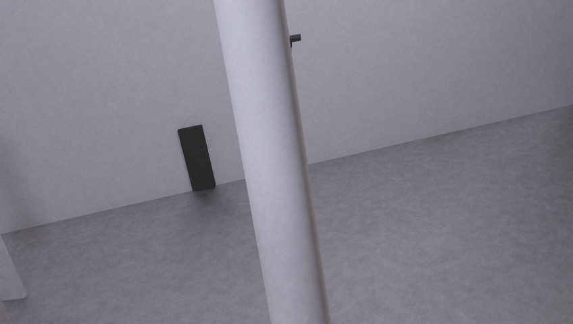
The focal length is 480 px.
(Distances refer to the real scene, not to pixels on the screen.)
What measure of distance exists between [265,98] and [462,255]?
7.615ft

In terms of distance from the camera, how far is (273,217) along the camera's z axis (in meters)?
0.43

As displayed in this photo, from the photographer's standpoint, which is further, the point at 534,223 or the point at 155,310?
the point at 534,223

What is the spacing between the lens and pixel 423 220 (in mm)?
2822

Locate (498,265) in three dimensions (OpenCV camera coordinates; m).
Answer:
(1.036, 0.507, 2.352)

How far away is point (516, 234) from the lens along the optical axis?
2561mm

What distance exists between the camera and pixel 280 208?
42.7 cm

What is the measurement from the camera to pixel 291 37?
2.580 feet

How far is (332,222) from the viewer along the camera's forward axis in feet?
9.69

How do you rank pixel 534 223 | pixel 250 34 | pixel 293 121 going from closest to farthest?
pixel 250 34
pixel 293 121
pixel 534 223

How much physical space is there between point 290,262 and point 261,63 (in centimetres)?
18.1

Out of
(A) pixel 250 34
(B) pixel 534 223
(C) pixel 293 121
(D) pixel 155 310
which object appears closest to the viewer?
(A) pixel 250 34

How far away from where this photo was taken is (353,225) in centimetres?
288.3

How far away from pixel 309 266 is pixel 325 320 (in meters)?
0.06

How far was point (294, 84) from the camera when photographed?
1.390 ft

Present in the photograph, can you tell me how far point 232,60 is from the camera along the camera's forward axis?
403 millimetres

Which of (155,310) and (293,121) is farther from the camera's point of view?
(155,310)

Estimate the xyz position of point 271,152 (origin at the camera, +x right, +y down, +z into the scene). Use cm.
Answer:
(-1.3, -0.8, 41.5)

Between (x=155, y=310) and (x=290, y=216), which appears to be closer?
(x=290, y=216)

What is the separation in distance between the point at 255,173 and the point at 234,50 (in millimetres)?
107

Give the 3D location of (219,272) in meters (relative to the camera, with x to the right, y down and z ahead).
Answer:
(-0.367, 0.609, 2.649)

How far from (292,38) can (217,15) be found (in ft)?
1.27

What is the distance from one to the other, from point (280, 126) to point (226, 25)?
0.10 metres
